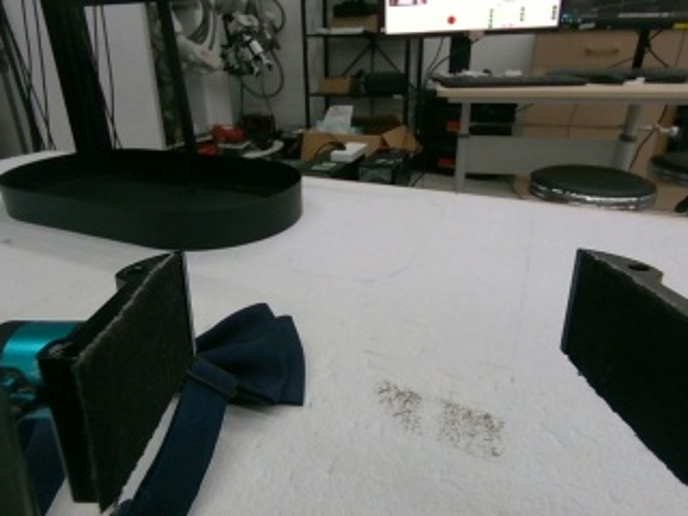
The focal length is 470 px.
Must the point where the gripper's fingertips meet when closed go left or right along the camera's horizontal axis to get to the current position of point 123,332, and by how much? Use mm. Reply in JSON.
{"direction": "left", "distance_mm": 40}

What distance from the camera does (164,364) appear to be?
88 millimetres

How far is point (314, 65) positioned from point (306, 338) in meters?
3.536

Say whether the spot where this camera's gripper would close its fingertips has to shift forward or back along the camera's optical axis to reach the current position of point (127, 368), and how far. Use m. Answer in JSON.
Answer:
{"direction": "back", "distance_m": 0.039}

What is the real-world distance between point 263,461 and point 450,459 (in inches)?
2.62

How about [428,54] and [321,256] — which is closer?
[321,256]

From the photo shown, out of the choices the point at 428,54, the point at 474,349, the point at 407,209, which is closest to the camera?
the point at 474,349

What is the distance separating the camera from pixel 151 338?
0.082 meters

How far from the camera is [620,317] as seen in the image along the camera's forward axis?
8.6cm

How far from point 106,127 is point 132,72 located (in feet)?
3.788

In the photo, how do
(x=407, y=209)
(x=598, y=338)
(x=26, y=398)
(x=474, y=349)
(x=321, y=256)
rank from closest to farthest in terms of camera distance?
(x=26, y=398) < (x=598, y=338) < (x=474, y=349) < (x=321, y=256) < (x=407, y=209)

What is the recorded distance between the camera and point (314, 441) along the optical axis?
173 mm

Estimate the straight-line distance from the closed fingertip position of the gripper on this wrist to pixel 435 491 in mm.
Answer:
86

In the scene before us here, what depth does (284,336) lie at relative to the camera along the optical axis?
211 millimetres

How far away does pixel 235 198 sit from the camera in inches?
17.44

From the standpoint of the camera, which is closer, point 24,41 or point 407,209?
point 407,209

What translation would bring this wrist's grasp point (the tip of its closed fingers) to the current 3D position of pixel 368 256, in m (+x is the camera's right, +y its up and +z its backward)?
(0.012, 0.007, -0.210)

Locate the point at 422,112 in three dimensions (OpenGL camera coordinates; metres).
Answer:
(0.488, 0.906, -2.929)

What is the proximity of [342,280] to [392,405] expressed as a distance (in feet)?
0.362

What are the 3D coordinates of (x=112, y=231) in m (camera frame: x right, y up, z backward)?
(-0.174, 0.020, -0.345)

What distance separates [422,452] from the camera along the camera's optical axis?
170 millimetres

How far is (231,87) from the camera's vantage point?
138.84 inches

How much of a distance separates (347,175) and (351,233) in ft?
4.890

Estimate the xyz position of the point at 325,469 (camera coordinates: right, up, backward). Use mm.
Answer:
(-6, -74, -162)

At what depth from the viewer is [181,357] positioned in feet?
0.317

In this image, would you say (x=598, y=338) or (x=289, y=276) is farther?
(x=289, y=276)

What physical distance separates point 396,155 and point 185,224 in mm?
1757
